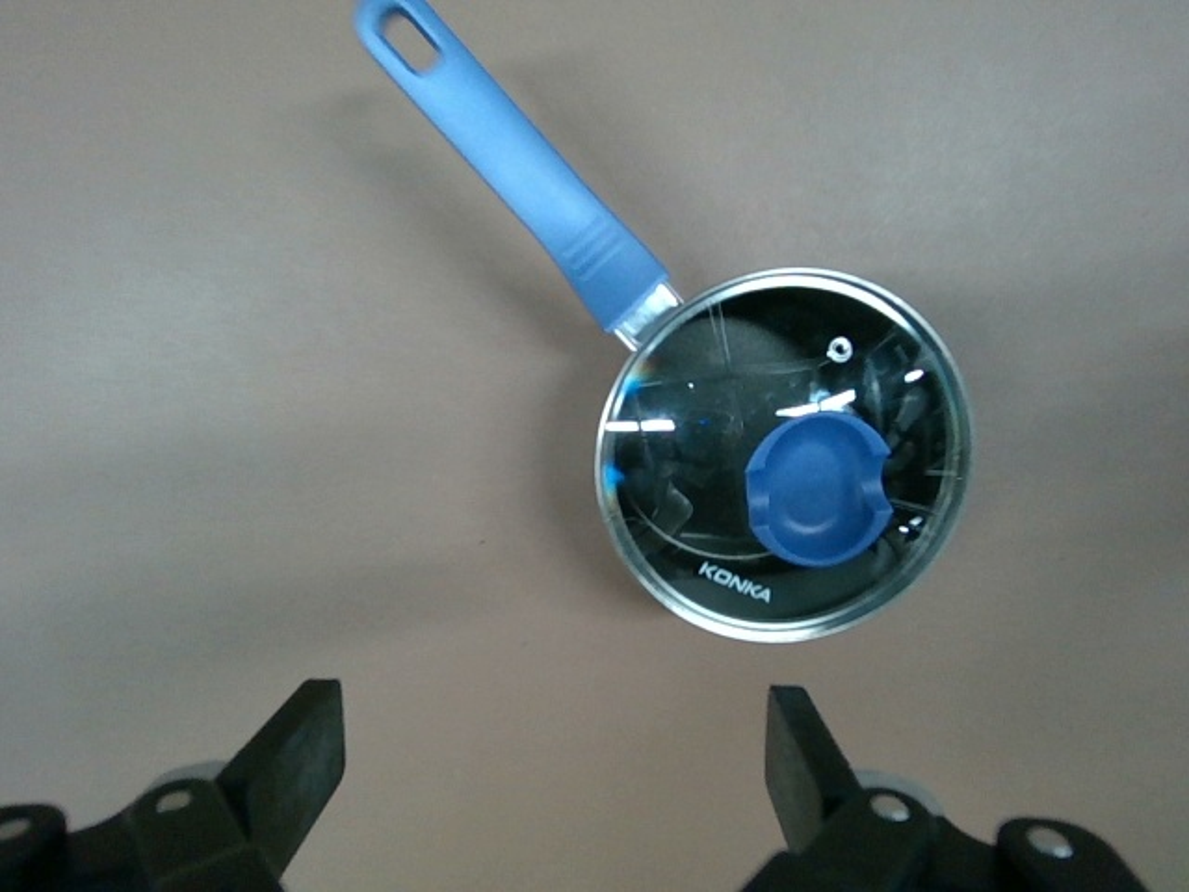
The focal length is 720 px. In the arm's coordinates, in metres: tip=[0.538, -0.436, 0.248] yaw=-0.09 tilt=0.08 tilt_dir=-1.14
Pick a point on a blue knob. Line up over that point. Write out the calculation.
Blue knob: pixel (820, 510)
Going straight down, the gripper lands at: (565, 495)
Gap right in the image ≈ 0.102 m
Gap up in the image ≈ 0.019 m (measured in the arm's xy plane; from this camera angle, the point appears below the landing spot)
Image right, in the arm's axes = (cos(yaw), sin(yaw)) = (cos(-0.09), sin(-0.09)) = (0.996, -0.090)
Image up, in the arm's axes = (-sin(yaw), cos(yaw)) = (0.090, 0.996)
Move = gap right × image right + gap up × image up = 0.102 × (0.996, -0.090) + 0.019 × (0.090, 0.996) = (0.103, 0.010) m
Goal = tip + move = (0.538, -0.436) + (0.103, 0.010) = (0.641, -0.426) m
Distance to move = √(0.103² + 0.010²) = 0.103 m
Lined up to begin with (within 0.02 m)? 0.103 ≥ 0.02, so no
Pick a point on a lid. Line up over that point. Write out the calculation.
Lid: pixel (786, 432)
Going straight down, the gripper lands at: (565, 495)
Gap right in the image ≈ 0.088 m
Gap up in the image ≈ 0.051 m
Image right, in the arm's axes = (cos(yaw), sin(yaw)) = (cos(-0.09), sin(-0.09)) = (0.996, -0.090)
Image up, in the arm's axes = (-sin(yaw), cos(yaw)) = (0.090, 0.996)
Move = gap right × image right + gap up × image up = 0.088 × (0.996, -0.090) + 0.051 × (0.090, 0.996) = (0.092, 0.043) m
Goal = tip + move = (0.538, -0.436) + (0.092, 0.043) = (0.630, -0.393) m
Distance to move = √(0.092² + 0.043²) = 0.102 m
Lined up to begin with (within 0.02 m)? 0.102 ≥ 0.02, so no
